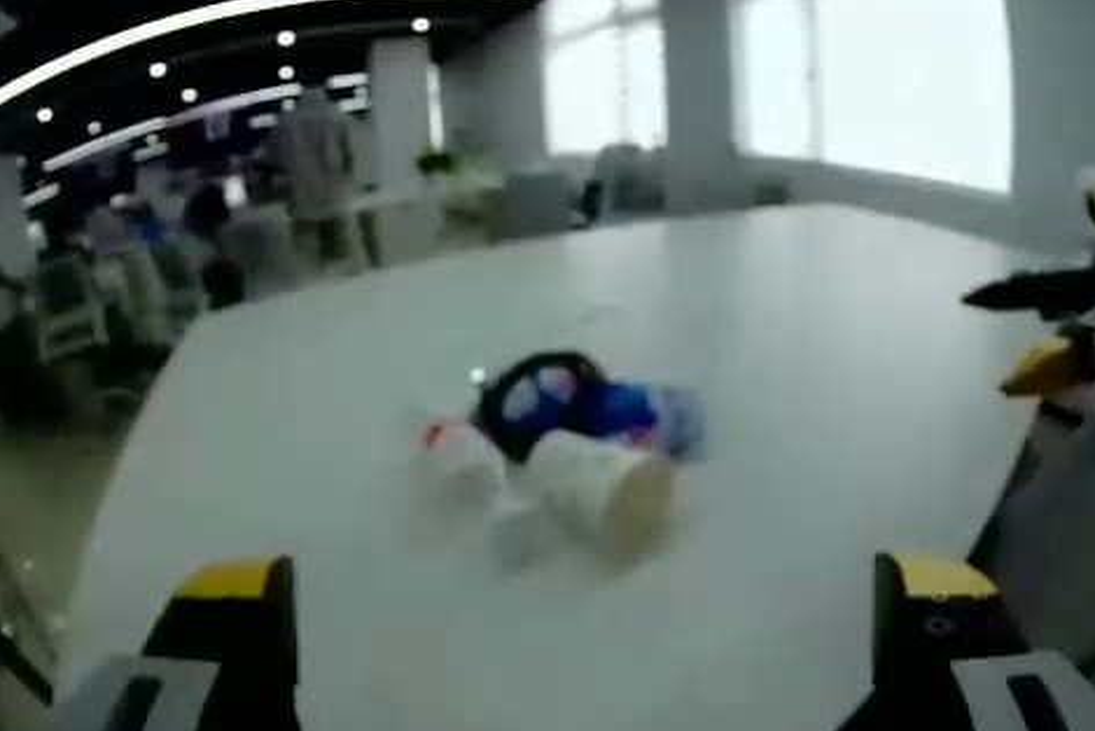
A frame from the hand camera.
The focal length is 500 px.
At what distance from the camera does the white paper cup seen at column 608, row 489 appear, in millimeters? 288 millimeters.
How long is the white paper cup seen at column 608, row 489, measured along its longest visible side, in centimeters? 9.8 centimeters.
